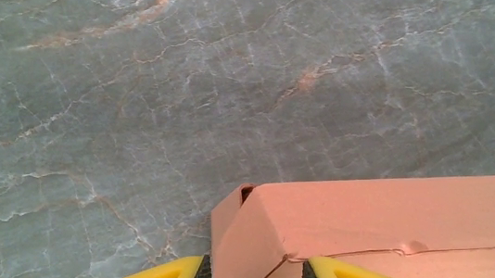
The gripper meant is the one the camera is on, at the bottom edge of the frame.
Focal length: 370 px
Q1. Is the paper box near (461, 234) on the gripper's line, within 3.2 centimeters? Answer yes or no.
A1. No

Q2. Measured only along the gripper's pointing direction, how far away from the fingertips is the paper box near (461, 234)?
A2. 2.0 centimeters in the pointing direction.

